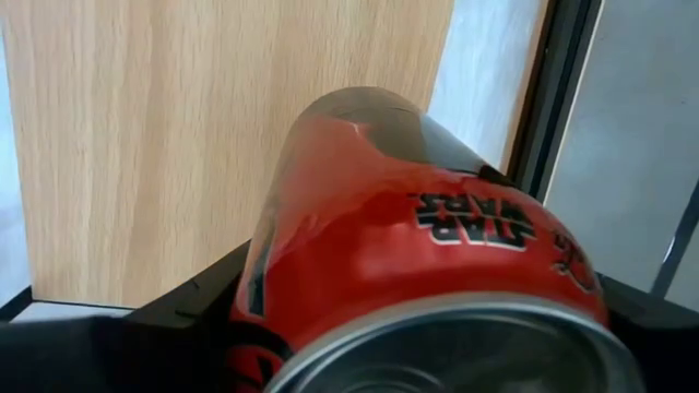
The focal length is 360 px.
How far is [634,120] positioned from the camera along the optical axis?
23.0 centimetres

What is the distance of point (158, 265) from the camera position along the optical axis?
188mm

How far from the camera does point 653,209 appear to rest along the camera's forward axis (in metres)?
0.259

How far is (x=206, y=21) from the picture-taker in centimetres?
15.3

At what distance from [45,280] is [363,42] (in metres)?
0.204

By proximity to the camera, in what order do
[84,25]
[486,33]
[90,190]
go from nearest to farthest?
[84,25], [90,190], [486,33]

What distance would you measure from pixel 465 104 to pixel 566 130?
6.6 cm

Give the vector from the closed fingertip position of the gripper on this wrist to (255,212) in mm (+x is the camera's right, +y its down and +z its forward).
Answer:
(-59, -11, 75)

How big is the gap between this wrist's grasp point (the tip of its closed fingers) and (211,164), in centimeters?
10.7

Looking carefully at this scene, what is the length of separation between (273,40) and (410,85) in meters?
0.067

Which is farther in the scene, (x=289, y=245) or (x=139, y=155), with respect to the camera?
(x=139, y=155)

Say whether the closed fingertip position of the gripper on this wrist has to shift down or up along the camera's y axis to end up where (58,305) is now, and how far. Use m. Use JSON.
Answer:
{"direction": "down", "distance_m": 0.040}

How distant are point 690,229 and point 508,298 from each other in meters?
0.322

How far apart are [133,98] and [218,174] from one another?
0.050m

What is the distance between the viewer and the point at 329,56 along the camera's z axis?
0.164 metres

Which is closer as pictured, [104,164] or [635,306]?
[635,306]

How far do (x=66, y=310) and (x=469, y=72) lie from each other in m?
0.270

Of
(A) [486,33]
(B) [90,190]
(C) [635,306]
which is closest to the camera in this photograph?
(C) [635,306]

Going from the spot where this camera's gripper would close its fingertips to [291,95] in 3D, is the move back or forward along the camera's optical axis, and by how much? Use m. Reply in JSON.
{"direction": "forward", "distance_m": 0.058}

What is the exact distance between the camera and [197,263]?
19.0cm

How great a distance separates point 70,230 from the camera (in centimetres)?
17.7

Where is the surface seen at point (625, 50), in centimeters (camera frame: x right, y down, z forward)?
(16.9, -9.0, 21.4)

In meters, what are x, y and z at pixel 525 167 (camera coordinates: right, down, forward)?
(0.115, -0.019, 0.227)

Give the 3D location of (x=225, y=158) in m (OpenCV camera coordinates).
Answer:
(-0.060, -0.019, 0.174)

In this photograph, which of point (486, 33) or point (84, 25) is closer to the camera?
point (84, 25)

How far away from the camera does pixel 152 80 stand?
0.158 m

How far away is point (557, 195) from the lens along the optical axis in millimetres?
238
